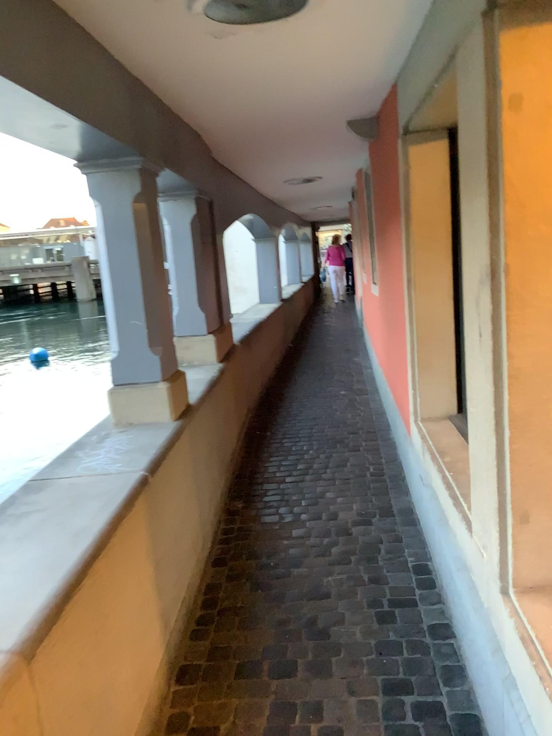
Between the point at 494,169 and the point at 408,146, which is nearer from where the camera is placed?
the point at 494,169

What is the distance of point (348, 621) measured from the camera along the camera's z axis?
90.2 inches

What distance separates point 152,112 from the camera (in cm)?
256

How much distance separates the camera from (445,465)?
2.54m

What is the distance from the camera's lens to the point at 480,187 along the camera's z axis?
1.43m

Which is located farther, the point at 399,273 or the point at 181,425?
the point at 399,273

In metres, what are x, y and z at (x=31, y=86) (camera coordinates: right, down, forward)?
(-0.59, -0.66, 1.48)

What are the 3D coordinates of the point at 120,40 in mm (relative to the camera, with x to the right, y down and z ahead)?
(-501, -1040, 1997)

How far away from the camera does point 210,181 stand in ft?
13.1

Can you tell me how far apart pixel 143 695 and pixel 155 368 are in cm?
131

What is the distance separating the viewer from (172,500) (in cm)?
232

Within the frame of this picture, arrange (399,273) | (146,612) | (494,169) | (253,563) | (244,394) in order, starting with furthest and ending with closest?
(244,394), (399,273), (253,563), (146,612), (494,169)

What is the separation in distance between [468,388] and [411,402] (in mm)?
1726

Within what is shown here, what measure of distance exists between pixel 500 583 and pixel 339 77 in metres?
2.16

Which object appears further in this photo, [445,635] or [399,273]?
[399,273]

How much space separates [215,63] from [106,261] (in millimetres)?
911

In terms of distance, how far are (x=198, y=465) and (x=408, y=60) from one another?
1944 millimetres

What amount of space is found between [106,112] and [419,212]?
1555 millimetres

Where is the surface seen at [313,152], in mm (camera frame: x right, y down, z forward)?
(283, -1519, 4492)

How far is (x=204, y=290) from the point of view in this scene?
405 centimetres

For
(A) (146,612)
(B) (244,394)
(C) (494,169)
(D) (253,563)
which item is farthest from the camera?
(B) (244,394)

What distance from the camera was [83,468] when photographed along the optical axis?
2.12 m

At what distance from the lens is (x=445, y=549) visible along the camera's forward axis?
217 cm
